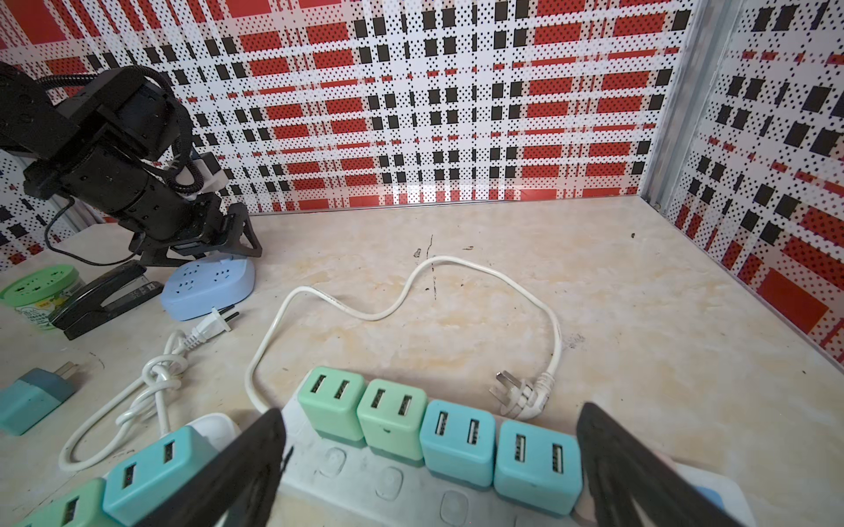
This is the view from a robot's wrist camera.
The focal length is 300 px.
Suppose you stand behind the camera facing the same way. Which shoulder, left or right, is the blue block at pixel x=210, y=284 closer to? Left.
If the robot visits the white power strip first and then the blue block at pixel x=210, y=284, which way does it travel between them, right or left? Left.
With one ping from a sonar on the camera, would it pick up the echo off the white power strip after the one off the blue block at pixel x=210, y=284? No.
